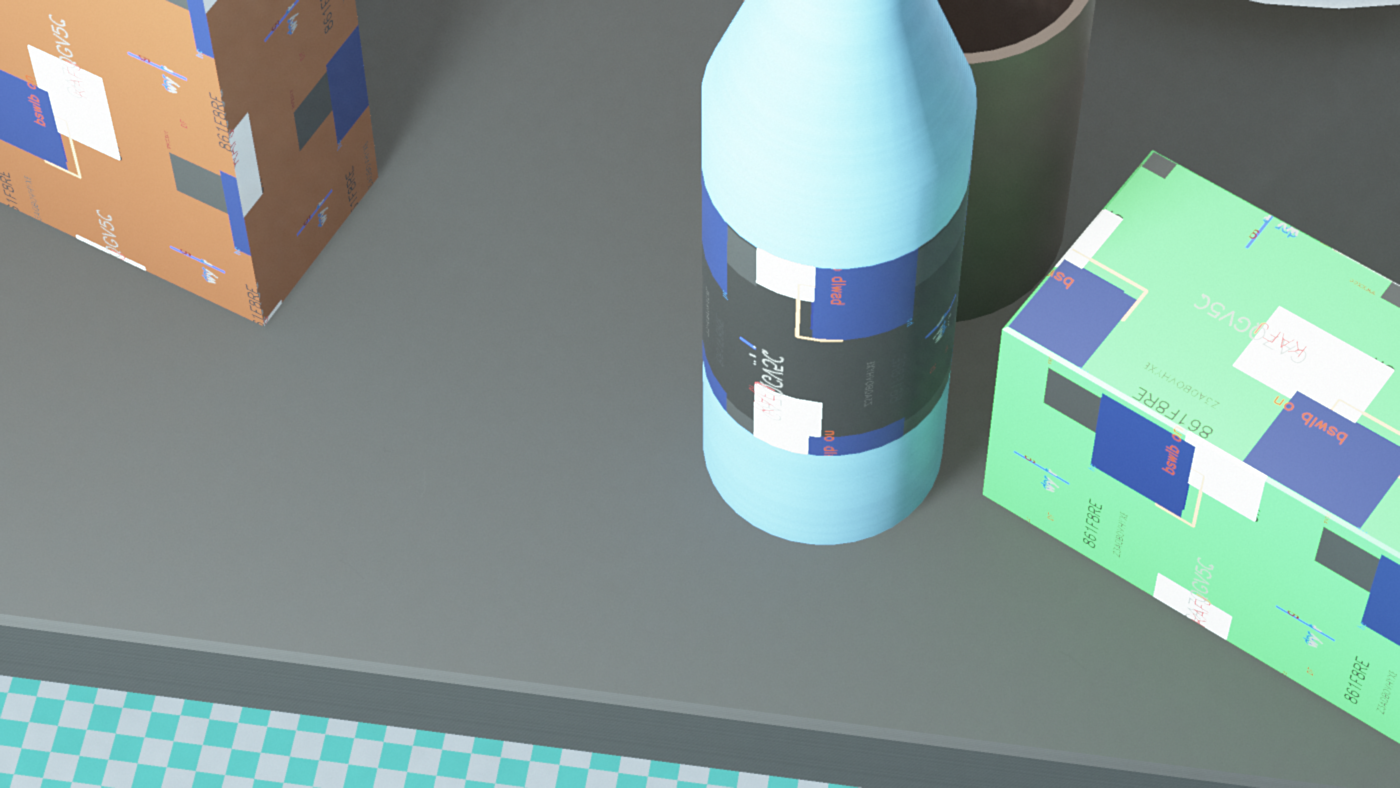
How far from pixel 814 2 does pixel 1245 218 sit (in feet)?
0.515

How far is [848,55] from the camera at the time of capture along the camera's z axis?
720mm

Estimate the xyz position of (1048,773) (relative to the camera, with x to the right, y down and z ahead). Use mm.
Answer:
(83, 91, 829)

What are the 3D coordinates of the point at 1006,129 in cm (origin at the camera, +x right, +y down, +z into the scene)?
(7.3, -6.3, 83.1)

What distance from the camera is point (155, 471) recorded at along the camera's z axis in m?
0.868

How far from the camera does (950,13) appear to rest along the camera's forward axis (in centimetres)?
89.5

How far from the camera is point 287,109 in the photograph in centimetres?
85.1

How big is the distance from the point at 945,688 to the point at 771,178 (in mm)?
154

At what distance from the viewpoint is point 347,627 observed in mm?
843

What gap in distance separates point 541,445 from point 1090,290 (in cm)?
15.0

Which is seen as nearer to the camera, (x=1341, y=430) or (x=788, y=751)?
(x=1341, y=430)

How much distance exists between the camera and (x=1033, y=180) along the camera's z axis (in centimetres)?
85.6

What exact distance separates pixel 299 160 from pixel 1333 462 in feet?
0.880

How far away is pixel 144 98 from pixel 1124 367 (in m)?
0.242

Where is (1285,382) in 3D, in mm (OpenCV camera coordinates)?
(134, -3, 794)

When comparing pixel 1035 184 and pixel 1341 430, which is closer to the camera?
pixel 1341 430

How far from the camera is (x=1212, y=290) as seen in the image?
809 millimetres

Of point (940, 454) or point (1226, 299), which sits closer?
point (1226, 299)

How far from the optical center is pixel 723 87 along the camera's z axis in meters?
0.746

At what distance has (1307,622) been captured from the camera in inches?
31.93

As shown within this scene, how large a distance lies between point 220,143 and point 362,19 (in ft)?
0.420
